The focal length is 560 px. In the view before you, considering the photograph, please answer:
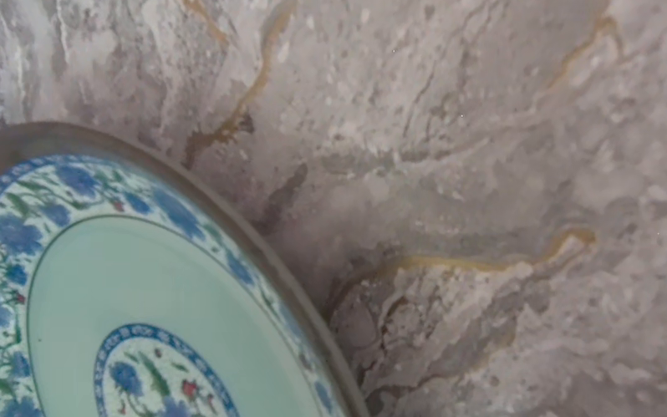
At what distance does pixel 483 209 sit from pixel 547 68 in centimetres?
2.4

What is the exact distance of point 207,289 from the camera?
13.4cm

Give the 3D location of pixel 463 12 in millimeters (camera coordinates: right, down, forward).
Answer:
(21, -29, 90)

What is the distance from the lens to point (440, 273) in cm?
10.1

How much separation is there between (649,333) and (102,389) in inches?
5.64

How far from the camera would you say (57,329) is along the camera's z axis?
169mm

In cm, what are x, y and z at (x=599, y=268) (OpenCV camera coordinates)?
(4.3, 0.9, 8.6)

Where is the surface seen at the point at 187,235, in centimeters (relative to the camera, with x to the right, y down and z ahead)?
(-3.0, 0.6, 12.7)

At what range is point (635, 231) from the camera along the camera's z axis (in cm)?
8.2

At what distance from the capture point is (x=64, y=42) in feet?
0.469

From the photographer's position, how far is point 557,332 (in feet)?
0.301

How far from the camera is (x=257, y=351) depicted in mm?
129

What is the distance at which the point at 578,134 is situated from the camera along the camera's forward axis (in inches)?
3.31

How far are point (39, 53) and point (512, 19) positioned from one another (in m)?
0.117

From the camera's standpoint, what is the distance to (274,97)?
11.4 cm

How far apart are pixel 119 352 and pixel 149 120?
2.38 inches

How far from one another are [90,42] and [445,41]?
0.086m
